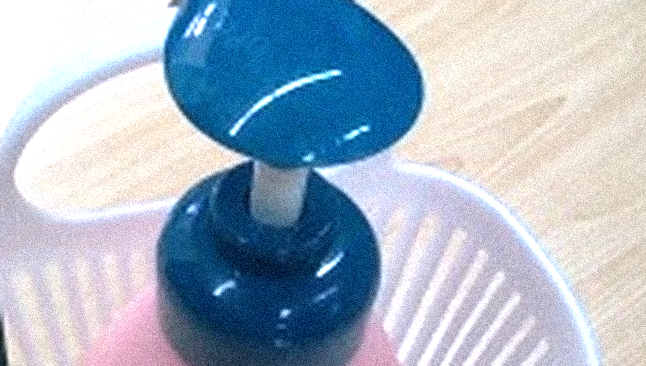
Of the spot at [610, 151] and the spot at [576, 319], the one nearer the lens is the spot at [576, 319].
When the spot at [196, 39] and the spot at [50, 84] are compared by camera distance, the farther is the spot at [50, 84].
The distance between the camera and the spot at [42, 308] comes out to 19.0 cm.
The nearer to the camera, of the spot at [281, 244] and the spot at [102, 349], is the spot at [281, 244].
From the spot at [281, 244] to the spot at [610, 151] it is 27.5 cm.
